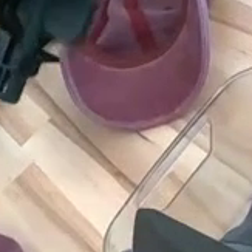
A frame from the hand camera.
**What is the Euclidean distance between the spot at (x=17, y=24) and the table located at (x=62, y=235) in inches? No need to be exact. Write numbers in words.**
Eight inches

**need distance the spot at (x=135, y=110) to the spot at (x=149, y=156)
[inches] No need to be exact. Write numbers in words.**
Two inches

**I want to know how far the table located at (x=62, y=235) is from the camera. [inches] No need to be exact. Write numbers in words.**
Eighteen inches

